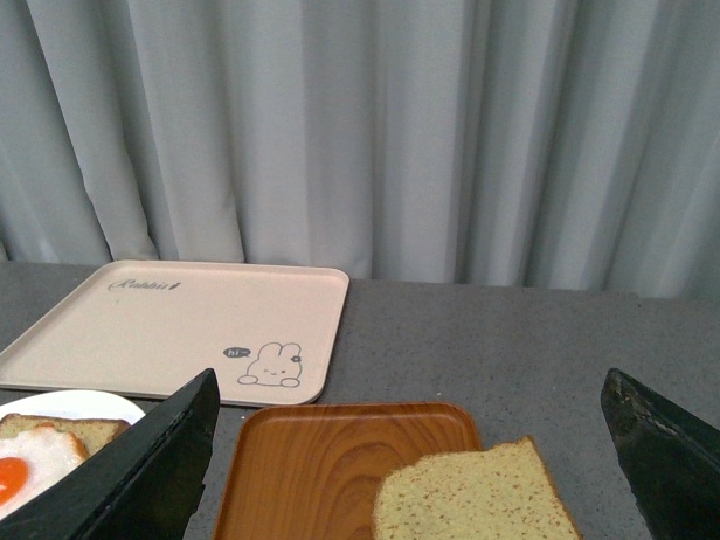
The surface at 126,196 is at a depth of 66 cm.
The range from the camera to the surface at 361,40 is 54 cm.
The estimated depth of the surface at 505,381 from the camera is 51 cm.
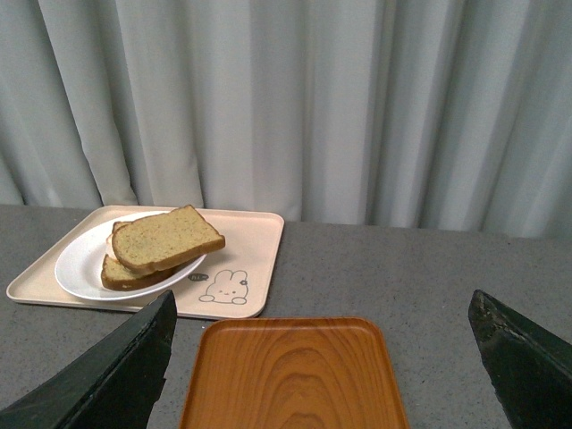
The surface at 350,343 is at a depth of 44 cm.
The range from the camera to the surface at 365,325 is 46 cm.
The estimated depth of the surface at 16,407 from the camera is 6 cm.
